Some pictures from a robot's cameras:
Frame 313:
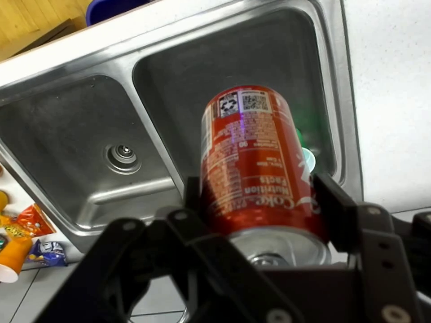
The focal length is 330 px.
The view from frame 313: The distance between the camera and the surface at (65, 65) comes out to 25.1 inches.
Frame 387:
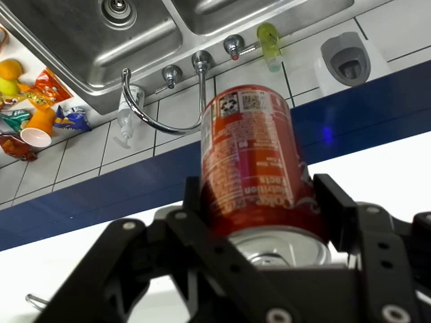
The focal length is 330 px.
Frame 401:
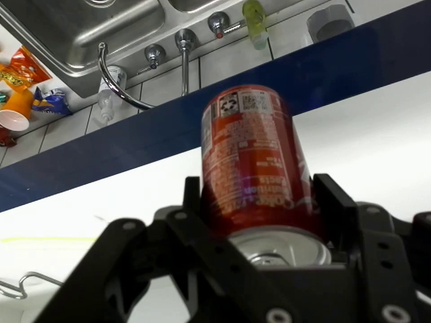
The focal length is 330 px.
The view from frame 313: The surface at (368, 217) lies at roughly 4.8 inches from the camera.
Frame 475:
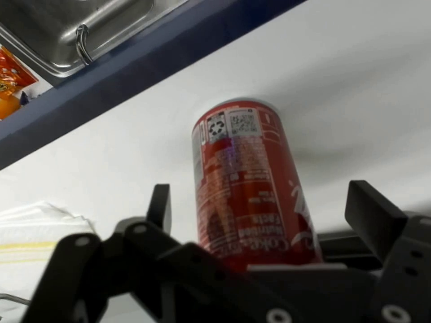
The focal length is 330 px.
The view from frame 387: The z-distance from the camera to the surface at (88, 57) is 40.9 inches.
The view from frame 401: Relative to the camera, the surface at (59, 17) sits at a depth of 37.3 inches.
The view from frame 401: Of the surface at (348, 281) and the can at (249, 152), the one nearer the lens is the surface at (348, 281).
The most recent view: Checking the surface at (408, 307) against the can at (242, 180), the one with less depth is the surface at (408, 307).
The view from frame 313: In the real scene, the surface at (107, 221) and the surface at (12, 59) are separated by 19.5 inches, point to point.
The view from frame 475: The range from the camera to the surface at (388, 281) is 3.2 inches.
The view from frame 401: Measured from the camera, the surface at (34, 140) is 44.5 inches away.
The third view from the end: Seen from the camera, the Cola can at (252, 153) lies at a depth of 5.9 inches.
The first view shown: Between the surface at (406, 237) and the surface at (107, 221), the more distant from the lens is the surface at (107, 221).
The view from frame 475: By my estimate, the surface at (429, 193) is 11.3 inches from the camera.
